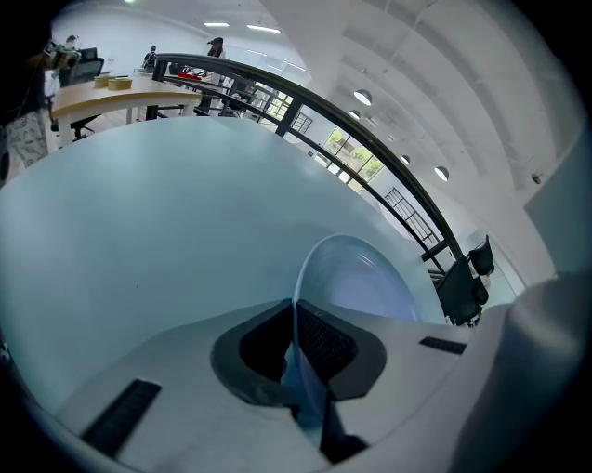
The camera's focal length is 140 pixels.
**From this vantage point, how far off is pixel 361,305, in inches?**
6.5 inches or so.

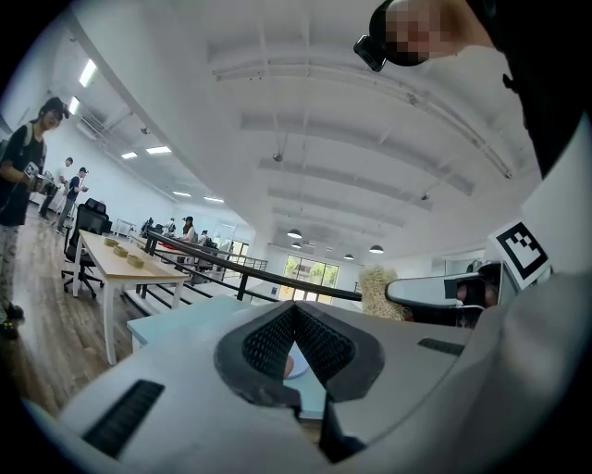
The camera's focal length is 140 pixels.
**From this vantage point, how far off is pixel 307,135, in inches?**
92.0 inches or so.

